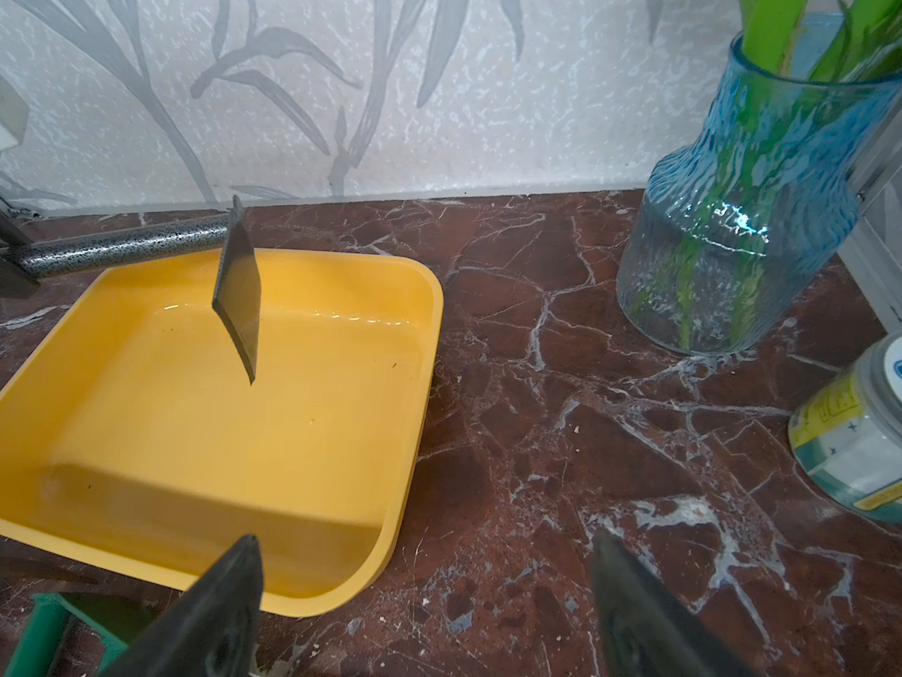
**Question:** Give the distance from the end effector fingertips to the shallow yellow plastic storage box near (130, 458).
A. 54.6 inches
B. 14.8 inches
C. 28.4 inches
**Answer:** B. 14.8 inches

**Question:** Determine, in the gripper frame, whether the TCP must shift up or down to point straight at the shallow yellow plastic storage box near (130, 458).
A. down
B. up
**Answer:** A. down

